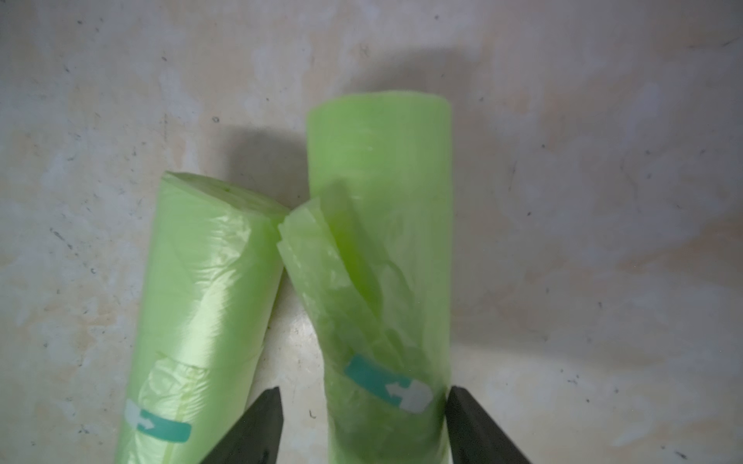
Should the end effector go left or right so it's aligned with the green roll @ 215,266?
To bring the tool in line with the green roll @ 215,266, nudge it left.

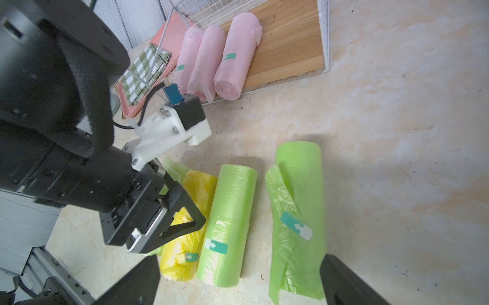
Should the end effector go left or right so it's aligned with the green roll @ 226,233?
To bring the tool in line with the green roll @ 226,233, nudge it left.

